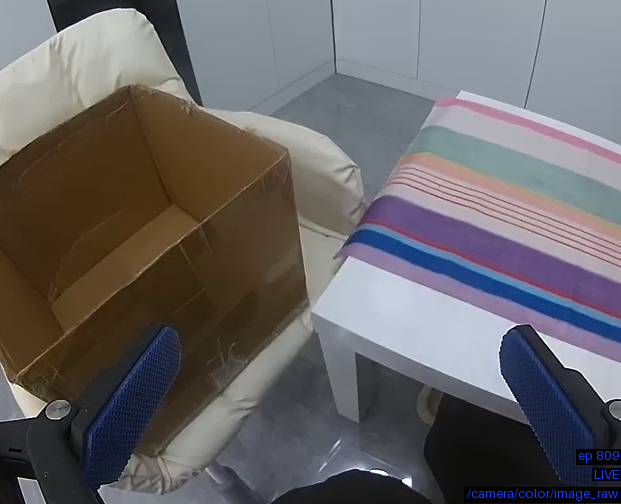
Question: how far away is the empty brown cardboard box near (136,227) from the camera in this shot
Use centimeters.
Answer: about 54.8 centimeters

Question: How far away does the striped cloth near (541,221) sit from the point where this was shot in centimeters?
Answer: about 44.0 centimeters

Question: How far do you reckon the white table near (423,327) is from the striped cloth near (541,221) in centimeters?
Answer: about 23.1 centimeters

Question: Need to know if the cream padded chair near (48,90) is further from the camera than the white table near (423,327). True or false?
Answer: true

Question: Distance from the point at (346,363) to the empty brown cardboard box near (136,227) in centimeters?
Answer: about 36.8 centimeters

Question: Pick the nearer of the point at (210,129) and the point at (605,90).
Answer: the point at (210,129)

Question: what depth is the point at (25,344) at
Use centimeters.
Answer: about 26.1 centimeters

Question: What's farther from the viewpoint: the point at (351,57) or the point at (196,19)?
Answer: the point at (351,57)

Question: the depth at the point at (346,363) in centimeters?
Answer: about 48.0 centimeters

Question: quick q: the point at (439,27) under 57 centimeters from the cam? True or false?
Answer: false

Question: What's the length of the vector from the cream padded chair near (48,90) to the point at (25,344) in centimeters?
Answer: about 43.3 centimeters

